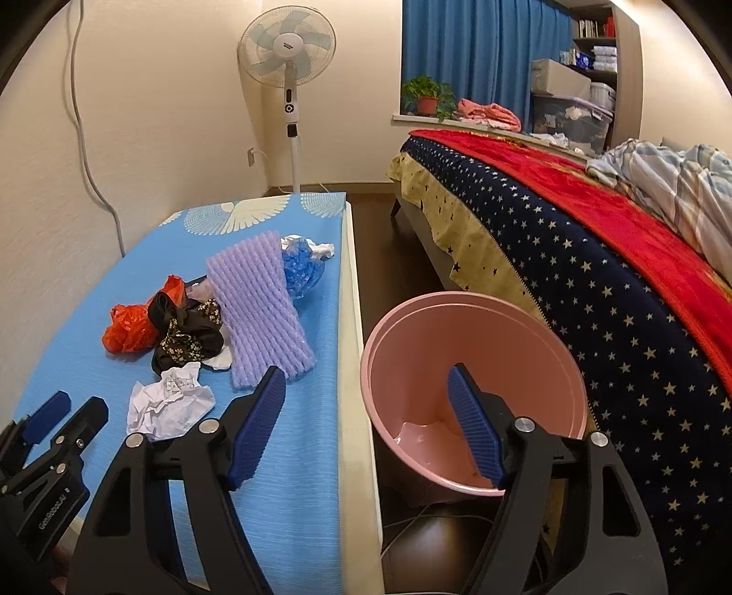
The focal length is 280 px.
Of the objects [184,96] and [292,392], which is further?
[184,96]

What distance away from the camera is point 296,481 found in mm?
164

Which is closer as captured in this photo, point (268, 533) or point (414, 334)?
point (268, 533)

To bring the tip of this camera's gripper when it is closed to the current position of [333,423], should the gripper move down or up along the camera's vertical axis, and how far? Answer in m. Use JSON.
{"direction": "down", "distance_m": 0.056}

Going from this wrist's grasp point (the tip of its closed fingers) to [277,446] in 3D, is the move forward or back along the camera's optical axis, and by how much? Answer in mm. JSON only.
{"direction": "forward", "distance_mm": 58}

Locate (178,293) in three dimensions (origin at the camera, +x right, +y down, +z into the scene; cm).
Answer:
(-23.3, -0.9, 29.3)

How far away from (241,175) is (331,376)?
1205 millimetres

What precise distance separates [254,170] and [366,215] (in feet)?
2.102

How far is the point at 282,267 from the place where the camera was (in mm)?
261

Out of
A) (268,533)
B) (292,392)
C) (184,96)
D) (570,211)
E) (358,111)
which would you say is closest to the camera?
(268,533)

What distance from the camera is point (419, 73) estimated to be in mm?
1612

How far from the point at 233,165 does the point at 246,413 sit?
4.007ft

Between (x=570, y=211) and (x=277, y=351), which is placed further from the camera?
(x=570, y=211)

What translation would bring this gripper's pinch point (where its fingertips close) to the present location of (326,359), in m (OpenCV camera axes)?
(-0.036, 0.015, 0.115)

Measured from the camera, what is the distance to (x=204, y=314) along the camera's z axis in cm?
24.1

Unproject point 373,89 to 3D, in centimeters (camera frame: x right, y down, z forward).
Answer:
(4.0, -116.5, 123.7)

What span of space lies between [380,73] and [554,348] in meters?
1.587

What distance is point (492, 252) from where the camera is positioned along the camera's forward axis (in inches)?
16.91

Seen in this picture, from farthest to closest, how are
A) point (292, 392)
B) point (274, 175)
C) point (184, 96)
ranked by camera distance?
point (274, 175) → point (184, 96) → point (292, 392)

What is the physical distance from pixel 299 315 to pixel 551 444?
27.1cm

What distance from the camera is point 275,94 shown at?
3.913 feet

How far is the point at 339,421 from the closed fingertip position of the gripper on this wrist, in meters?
0.098

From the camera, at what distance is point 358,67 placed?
1.141 meters

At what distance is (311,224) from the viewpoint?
49.3 centimetres

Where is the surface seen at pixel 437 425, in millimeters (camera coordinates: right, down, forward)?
(132, 230, 472)

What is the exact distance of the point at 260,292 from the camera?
0.253 metres

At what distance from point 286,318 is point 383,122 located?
1.536m
